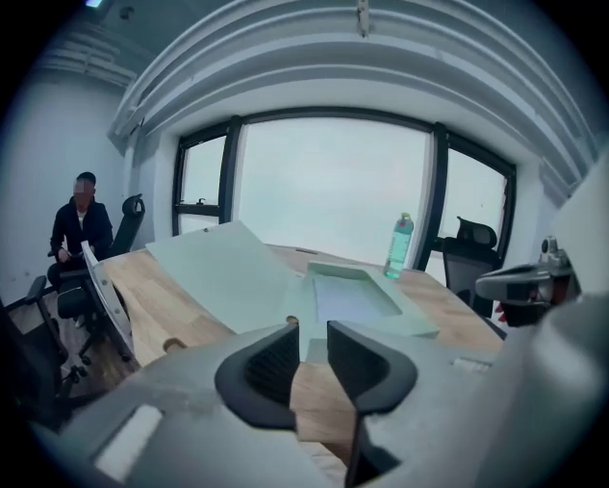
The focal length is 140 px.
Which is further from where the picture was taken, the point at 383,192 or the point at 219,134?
the point at 219,134

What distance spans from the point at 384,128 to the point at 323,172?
1.918ft

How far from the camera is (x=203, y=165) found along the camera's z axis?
127.3 centimetres

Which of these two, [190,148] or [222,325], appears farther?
[190,148]

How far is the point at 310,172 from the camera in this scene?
3.444 ft

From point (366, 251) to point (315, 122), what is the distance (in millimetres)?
1095

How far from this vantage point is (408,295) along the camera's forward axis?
1.346 feet

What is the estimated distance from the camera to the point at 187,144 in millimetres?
1248

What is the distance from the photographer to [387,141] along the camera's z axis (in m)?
0.847

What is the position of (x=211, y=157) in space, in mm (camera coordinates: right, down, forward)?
(-963, -897, 1227)

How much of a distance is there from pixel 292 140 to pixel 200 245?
1167 millimetres

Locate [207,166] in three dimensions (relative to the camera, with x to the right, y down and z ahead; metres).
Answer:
(-1.020, -0.811, 1.263)

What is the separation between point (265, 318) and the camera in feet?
0.774

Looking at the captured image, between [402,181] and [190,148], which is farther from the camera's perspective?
[190,148]

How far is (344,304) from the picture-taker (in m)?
0.322

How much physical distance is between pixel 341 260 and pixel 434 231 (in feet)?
2.439

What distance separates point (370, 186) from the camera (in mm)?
947

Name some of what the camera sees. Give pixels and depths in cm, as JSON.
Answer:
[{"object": "folder", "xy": [236, 273], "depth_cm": 26.4}]
